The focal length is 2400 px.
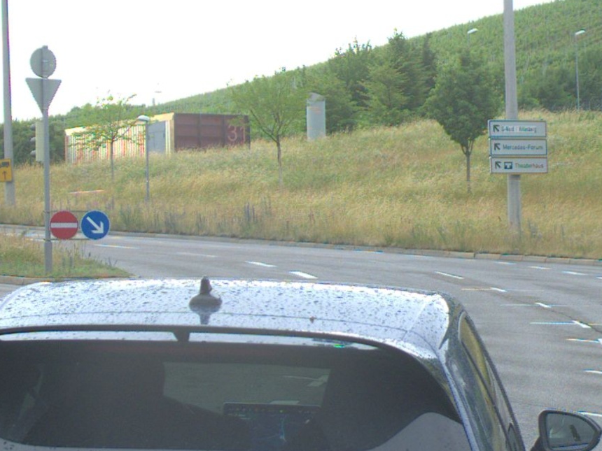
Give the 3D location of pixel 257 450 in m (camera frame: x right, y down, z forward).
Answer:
(-0.09, 0.47, 5.01)

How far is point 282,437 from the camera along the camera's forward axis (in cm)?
497

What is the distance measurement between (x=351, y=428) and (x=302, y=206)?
74.4m

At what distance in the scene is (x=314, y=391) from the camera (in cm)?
509

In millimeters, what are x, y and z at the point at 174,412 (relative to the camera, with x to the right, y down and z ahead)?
(-270, 397, 5108)

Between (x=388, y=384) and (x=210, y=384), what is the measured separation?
38 centimetres

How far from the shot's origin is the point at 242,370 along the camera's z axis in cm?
507

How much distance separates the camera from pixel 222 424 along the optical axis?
500 cm

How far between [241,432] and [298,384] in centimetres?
20

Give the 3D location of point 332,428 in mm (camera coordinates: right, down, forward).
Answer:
(68, 427, 5058)

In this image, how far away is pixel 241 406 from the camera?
5080 millimetres

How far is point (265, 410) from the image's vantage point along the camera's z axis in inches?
197

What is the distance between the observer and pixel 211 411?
5.03m

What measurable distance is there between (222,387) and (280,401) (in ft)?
0.54

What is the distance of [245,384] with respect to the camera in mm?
5115

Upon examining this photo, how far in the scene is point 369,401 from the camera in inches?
200
